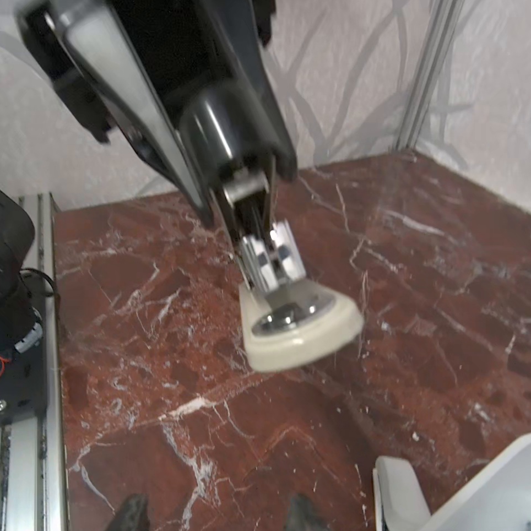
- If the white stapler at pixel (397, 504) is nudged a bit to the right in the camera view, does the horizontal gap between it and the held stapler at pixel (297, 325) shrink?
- No
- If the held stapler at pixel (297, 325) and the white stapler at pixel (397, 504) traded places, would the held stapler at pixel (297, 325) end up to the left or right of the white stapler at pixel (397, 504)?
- Right
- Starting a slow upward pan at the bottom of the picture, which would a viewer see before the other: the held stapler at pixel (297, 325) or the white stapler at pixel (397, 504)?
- The white stapler
